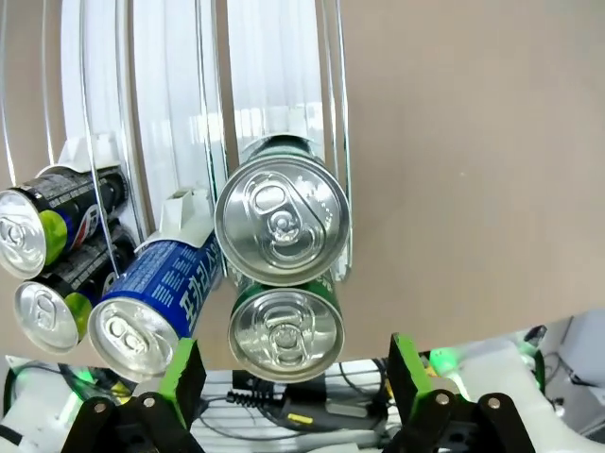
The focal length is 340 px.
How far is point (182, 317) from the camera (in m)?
0.154
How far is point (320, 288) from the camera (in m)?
0.148
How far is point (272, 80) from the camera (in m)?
0.233
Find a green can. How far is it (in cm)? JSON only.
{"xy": [286, 330], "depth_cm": 14.3}
